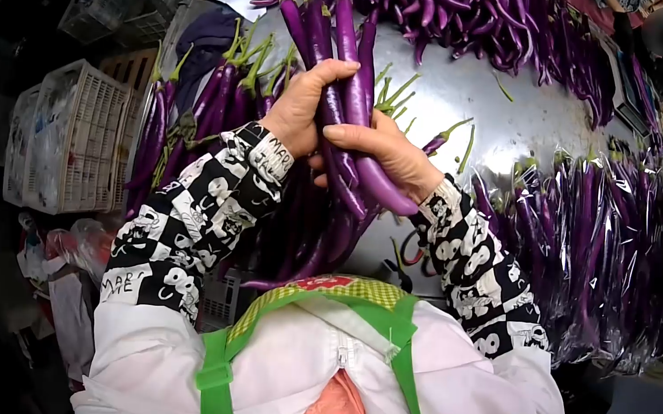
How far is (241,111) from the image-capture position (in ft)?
1.43

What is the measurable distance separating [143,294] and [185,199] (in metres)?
0.10

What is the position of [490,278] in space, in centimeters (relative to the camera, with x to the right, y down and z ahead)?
(18.4, 8.3, 27.0)

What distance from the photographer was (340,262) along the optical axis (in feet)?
1.59

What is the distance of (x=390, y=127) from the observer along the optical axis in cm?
27.7

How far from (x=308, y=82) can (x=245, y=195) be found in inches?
5.04

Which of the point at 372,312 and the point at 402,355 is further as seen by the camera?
the point at 372,312

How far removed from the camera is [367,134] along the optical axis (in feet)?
0.81

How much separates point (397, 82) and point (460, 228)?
391 millimetres

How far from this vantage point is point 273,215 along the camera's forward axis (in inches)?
17.24

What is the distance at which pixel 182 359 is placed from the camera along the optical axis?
0.17 m

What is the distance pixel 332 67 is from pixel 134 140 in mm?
557

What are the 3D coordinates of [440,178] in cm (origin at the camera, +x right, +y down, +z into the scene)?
(11.3, -2.9, 26.8)

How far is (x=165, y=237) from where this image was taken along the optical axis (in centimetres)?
23.7

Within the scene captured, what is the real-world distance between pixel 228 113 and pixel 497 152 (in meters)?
0.58

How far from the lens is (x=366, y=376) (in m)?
0.18

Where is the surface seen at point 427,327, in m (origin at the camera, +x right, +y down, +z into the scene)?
(0.089, 0.112, 0.224)

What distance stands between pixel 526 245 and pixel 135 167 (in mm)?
865

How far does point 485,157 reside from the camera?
0.54m
